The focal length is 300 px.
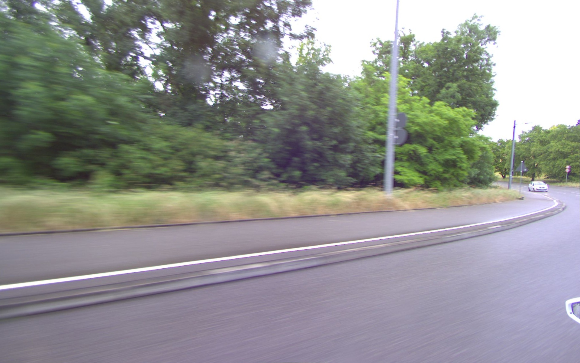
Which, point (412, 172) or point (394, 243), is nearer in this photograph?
point (394, 243)

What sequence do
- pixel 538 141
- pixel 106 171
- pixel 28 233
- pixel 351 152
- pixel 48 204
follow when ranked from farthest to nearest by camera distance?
pixel 538 141 > pixel 351 152 > pixel 106 171 > pixel 48 204 > pixel 28 233

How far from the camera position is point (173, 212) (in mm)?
7043

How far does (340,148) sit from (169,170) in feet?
24.8

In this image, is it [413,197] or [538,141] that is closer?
[413,197]

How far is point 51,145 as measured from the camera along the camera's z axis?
8341mm

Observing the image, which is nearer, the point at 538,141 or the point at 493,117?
the point at 493,117

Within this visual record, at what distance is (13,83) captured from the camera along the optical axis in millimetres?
6920

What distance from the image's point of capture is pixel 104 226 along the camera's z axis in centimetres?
606

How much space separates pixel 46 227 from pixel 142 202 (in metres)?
1.82

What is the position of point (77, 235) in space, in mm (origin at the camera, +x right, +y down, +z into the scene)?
(-4042, 931, 5591)

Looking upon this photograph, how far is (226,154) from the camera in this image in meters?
11.5

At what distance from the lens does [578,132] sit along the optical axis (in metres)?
61.1

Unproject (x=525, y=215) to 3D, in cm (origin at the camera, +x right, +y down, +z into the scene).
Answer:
(977, 127, 1247)

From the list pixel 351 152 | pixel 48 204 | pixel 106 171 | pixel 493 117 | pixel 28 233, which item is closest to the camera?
pixel 28 233

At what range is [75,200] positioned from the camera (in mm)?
5993

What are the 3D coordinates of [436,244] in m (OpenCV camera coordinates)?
(3.48, 1.40, 7.18)

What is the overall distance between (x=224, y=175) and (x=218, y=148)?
113cm

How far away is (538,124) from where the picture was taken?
71366mm

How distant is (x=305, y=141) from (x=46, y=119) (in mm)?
7677

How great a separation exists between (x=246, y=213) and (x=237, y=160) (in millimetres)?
3439

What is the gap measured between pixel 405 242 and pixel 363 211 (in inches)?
140

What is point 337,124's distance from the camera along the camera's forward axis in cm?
1258
